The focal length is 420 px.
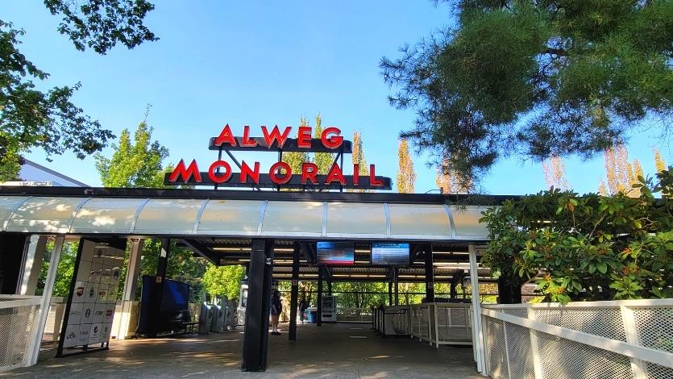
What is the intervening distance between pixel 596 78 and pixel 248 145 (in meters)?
9.06

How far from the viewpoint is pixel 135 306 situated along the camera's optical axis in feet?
46.3

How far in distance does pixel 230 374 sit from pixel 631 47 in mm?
7619

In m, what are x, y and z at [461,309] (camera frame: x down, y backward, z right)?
(3.36, -11.89, 3.51)

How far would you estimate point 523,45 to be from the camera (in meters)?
5.48

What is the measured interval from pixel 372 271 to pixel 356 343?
1045 cm

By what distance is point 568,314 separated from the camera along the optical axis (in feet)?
16.5

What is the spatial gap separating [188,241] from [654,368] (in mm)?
11667

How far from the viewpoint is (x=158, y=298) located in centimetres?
1478

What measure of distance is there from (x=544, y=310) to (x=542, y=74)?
3620 millimetres

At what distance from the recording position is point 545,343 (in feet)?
17.9

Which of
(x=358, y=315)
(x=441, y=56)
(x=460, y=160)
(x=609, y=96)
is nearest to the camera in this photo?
(x=609, y=96)

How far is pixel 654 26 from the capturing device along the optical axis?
16.5ft

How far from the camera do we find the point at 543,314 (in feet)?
18.5

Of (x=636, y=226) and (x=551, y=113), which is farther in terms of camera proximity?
(x=551, y=113)

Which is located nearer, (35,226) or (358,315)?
(35,226)

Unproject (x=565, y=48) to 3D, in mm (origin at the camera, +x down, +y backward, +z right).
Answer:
(-2083, -6266, 3391)

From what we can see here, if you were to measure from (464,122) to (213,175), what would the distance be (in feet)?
20.8

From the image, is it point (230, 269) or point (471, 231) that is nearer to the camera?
point (471, 231)

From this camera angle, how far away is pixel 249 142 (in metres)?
12.2

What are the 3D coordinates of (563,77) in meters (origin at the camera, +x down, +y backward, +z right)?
(-1.42, -5.36, 2.88)

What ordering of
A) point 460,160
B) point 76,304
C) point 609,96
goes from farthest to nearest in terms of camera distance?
point 76,304 → point 460,160 → point 609,96

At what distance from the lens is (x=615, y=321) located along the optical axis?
411cm
